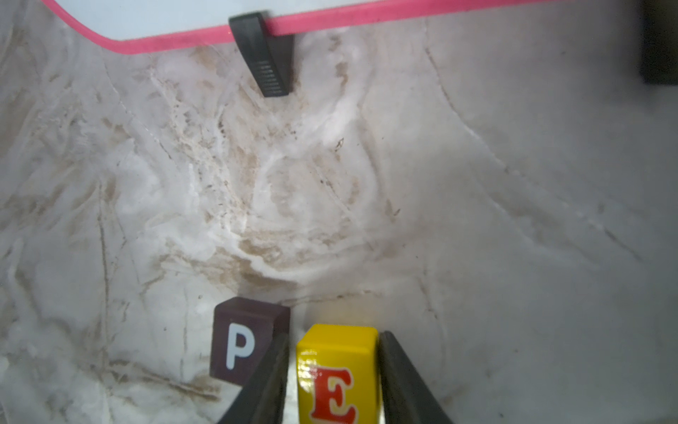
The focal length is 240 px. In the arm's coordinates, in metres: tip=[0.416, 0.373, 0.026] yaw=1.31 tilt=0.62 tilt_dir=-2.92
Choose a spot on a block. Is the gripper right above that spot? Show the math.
Block: at (337, 371)
Going straight down, the gripper lands at: (336, 346)
Gap right in the picture ~ 0.005 m
Gap up in the picture ~ -0.001 m
Picture right, in the arm's axes = (cos(yaw), sin(yaw)) = (cos(1.31), sin(1.31)) = (0.258, 0.966)
Picture up, in the arm's axes = (-sin(yaw), cos(yaw)) = (-0.966, 0.258)
Move = gap right * picture right + gap up * picture up = 0.005 * (0.258, 0.966) + (-0.001) * (-0.966, 0.258) = (0.002, 0.005) m
Goal = tip + move = (0.416, 0.373) + (0.002, 0.005) = (0.418, 0.378) m
Distance to move = sqrt(0.002**2 + 0.005**2) = 0.005 m
Lined up (within 0.02 m)? 0.005 < 0.02, so yes
